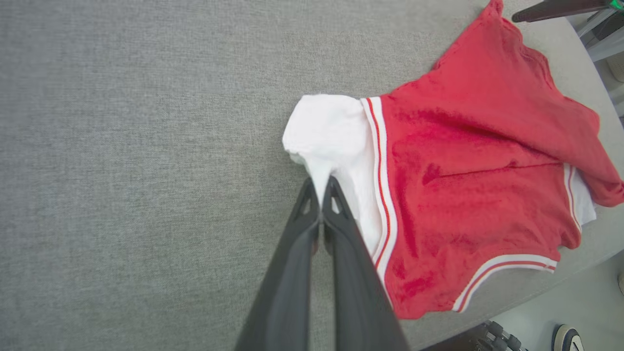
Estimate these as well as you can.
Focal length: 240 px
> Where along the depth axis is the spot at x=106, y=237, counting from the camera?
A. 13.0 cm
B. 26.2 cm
A. 13.0 cm
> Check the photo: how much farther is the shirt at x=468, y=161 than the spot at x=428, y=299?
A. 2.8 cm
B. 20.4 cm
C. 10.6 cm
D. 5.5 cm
A. 2.8 cm
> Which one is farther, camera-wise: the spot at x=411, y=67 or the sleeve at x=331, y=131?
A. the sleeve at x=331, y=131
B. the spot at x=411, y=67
B. the spot at x=411, y=67
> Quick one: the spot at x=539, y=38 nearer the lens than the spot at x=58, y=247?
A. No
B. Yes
A. No
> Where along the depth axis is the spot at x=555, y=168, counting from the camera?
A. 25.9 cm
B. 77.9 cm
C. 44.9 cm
A. 25.9 cm
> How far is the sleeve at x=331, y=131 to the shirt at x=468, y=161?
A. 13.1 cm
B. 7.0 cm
A. 13.1 cm
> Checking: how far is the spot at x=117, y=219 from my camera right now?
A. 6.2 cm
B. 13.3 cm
B. 13.3 cm
